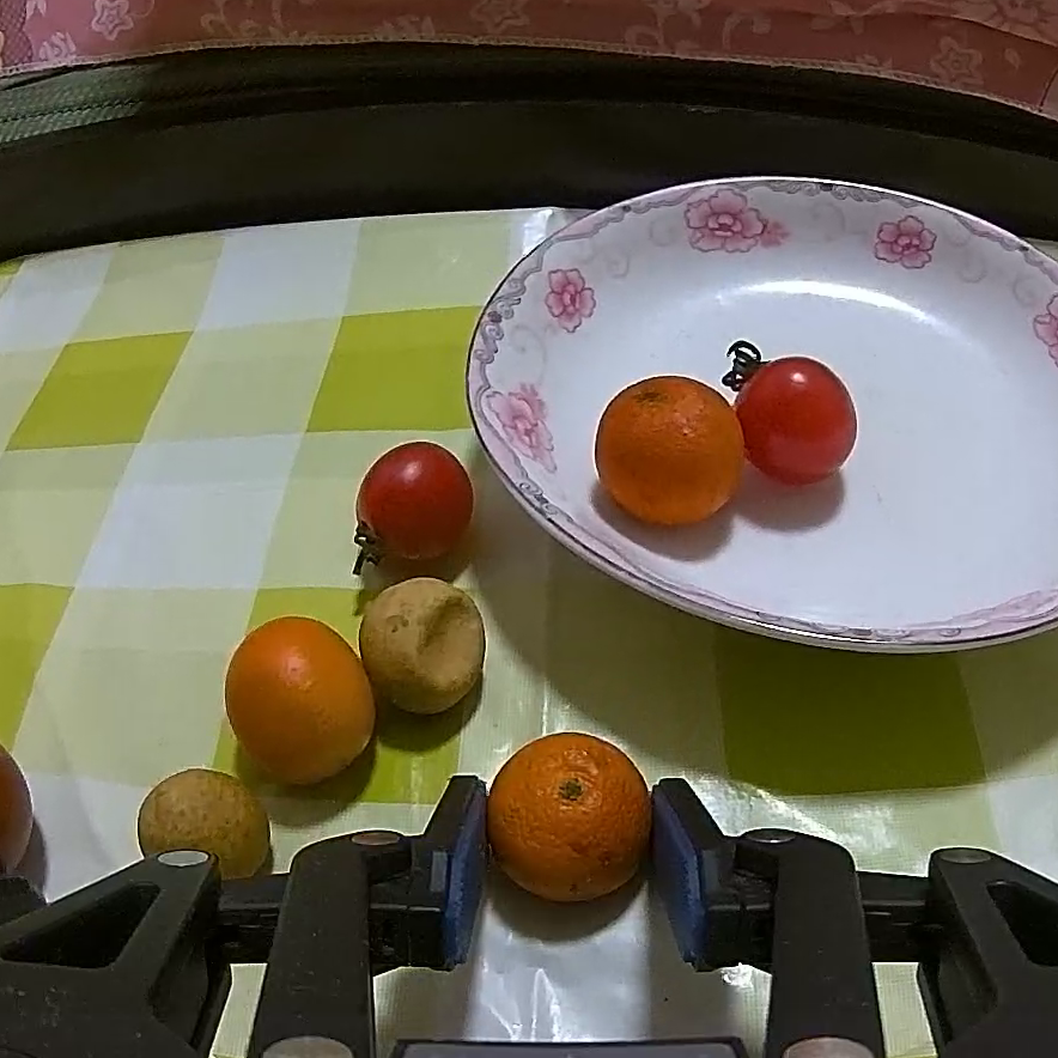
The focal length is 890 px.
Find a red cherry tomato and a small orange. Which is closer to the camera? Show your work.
Red cherry tomato: at (798, 412), depth ~ 20.1 cm
Small orange: at (566, 818), depth ~ 13.7 cm
Depths: 13.7 < 20.1
Closer to the camera: small orange
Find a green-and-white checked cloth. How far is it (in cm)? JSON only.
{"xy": [28, 504], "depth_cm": 23.6}
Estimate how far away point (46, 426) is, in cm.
25.8
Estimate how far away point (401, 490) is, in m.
0.20
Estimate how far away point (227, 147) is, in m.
0.30
